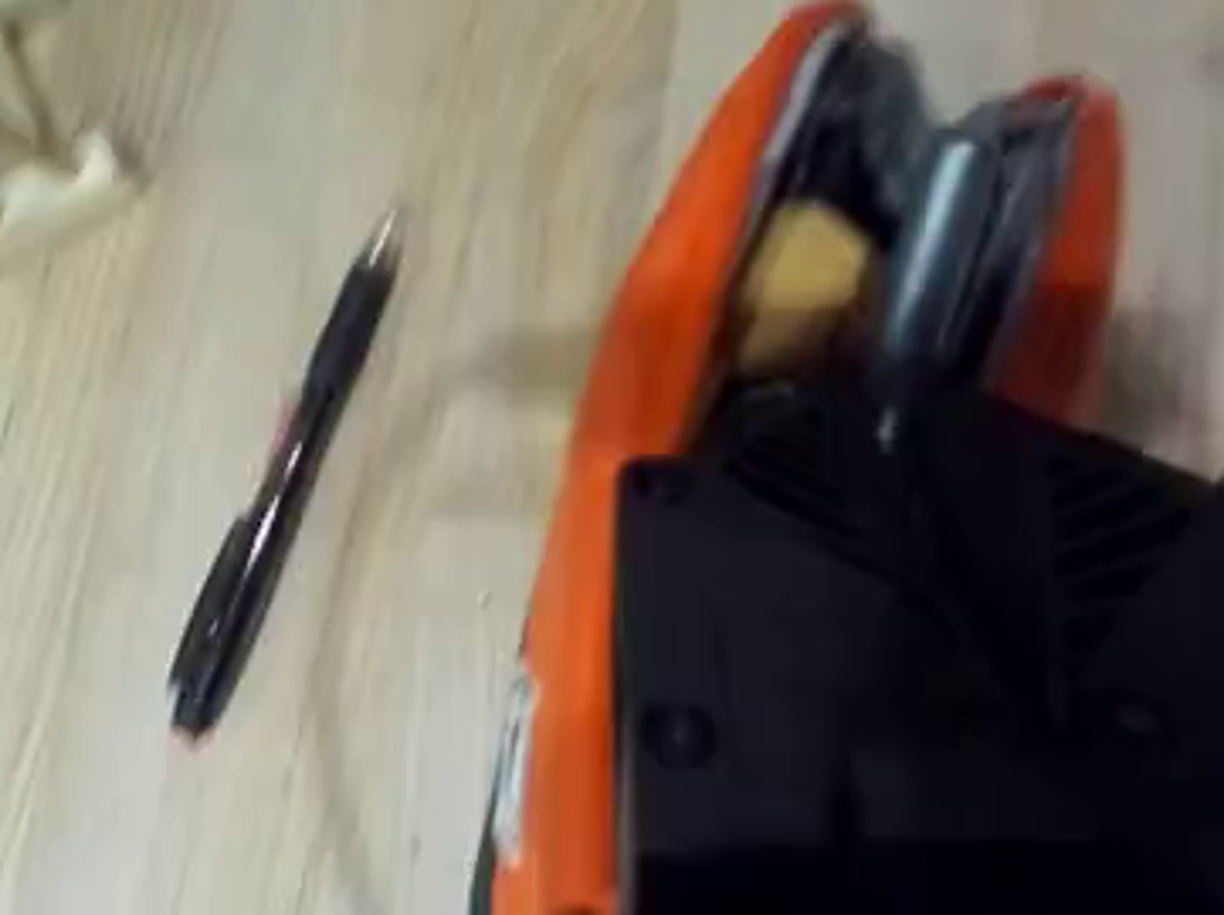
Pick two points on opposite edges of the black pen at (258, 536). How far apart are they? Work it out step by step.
Physical size ~ 14.1 cm
Opposite edges: (180, 733), (388, 214)
Size in the image = sqrt((388 - 180)**2 + (733 - 214)**2) = 559 px
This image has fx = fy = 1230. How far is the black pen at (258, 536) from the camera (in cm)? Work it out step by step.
Depth = focal length * physical size / size in the image = 1230 * 14.1 / 559 = 31.0 cm
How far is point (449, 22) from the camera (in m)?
0.34
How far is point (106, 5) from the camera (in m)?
0.36
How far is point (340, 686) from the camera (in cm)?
30.8
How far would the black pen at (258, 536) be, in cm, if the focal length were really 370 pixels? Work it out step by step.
Depth = focal length * physical size / size in the image = 370 * 14.1 / 559 = 9.3 cm
